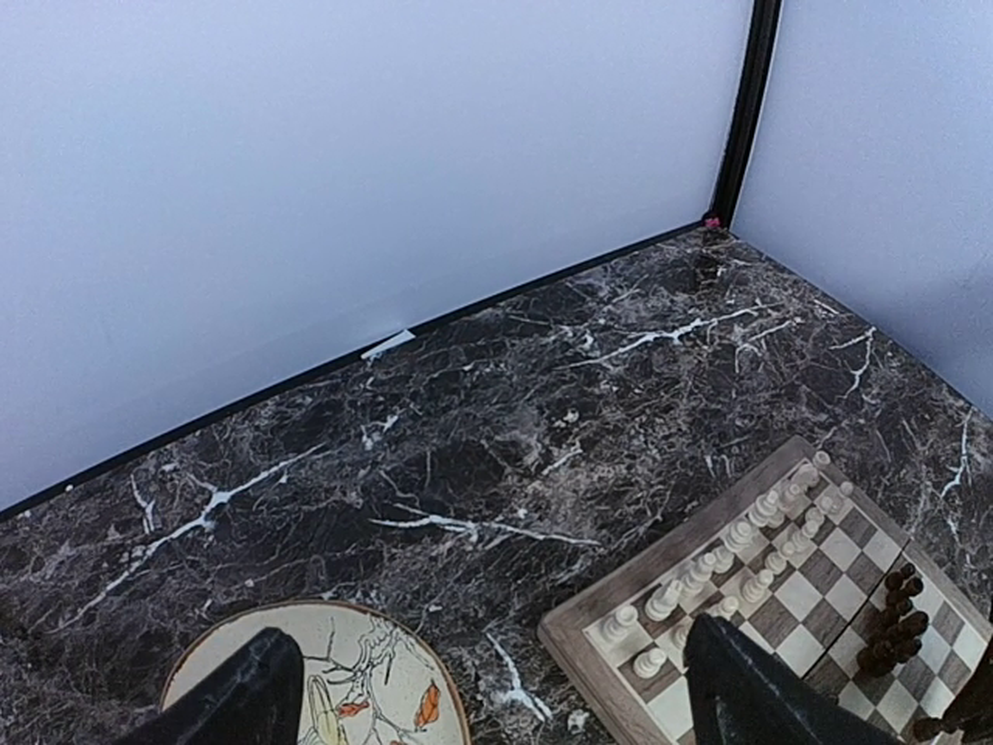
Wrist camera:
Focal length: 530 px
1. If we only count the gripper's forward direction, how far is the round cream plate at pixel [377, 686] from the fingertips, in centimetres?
The approach-axis offset between the TCP and the round cream plate at pixel [377, 686] is 12.1 centimetres.
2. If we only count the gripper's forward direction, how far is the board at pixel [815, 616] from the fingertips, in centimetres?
The approach-axis offset between the TCP and the board at pixel [815, 616] is 13.9 centimetres.
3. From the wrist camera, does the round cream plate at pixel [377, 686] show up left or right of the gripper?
Relative to the gripper, the round cream plate at pixel [377, 686] is on the left.
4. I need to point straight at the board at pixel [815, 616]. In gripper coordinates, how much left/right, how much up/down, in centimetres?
The alignment correction needed for the board at pixel [815, 616] in the gripper's frame is 22.8 centimetres right and 18.6 centimetres down.
